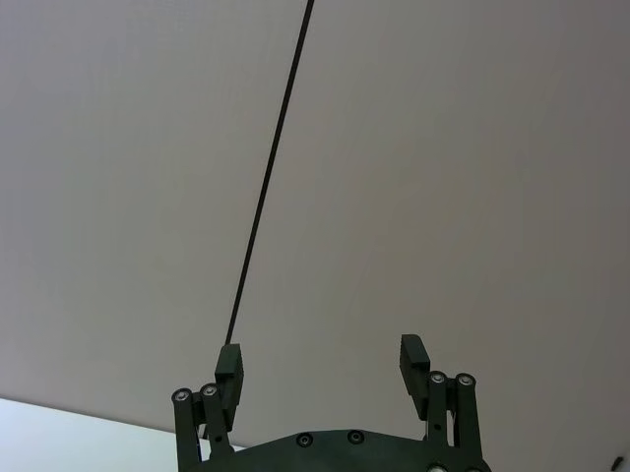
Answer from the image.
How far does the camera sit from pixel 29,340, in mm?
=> Approximately 314 millimeters
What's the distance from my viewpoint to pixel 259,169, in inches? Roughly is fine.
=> Approximately 11 inches
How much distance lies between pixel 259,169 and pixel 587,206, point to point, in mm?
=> Approximately 236 millimeters
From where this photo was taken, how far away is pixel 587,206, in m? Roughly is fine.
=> Approximately 0.28 meters
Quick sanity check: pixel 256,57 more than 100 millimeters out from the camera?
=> Yes
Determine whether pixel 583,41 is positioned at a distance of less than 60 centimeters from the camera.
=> Yes
